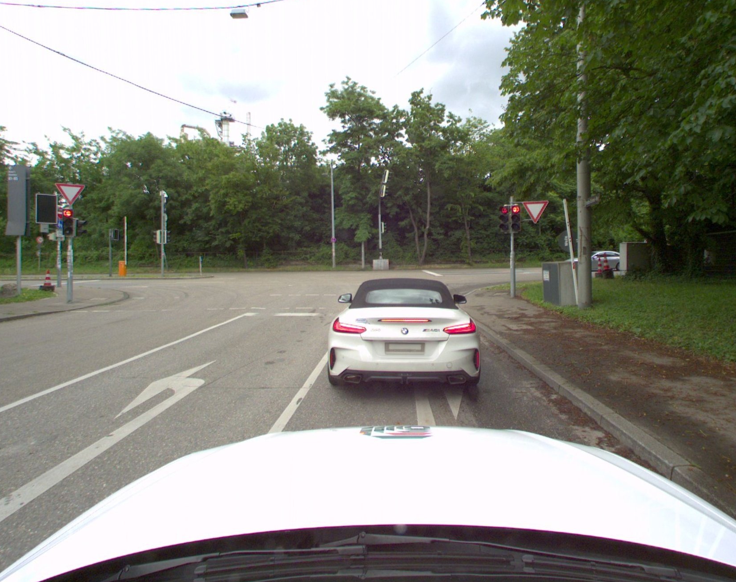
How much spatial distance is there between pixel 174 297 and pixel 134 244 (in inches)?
1152

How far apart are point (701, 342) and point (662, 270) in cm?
1382

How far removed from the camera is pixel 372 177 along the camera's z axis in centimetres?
4192

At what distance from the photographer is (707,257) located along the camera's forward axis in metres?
15.9

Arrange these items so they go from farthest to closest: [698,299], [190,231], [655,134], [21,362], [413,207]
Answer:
1. [190,231]
2. [413,207]
3. [698,299]
4. [21,362]
5. [655,134]

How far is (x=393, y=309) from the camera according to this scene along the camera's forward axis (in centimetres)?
511

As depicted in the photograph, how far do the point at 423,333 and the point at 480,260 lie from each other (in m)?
37.2

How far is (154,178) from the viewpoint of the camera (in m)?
38.6

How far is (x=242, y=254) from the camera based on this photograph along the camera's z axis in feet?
132

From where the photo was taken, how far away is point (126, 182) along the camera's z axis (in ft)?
124

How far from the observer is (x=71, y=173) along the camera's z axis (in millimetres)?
46086

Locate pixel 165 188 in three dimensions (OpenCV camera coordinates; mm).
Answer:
(-17766, -9005, 38368)

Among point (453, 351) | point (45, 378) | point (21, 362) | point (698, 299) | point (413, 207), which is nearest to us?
point (453, 351)

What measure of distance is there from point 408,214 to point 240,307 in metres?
29.4

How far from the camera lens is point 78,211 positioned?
148 feet

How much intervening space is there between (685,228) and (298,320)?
1557cm

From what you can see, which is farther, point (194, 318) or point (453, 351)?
point (194, 318)

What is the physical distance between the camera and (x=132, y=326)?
1069cm

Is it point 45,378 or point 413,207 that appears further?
point 413,207

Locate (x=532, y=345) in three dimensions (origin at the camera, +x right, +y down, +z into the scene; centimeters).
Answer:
(281, 90, 730)

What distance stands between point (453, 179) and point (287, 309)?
113ft

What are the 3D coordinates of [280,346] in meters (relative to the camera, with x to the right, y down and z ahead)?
(-1.55, 0.96, 7.91)

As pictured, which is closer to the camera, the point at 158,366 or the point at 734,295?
the point at 158,366
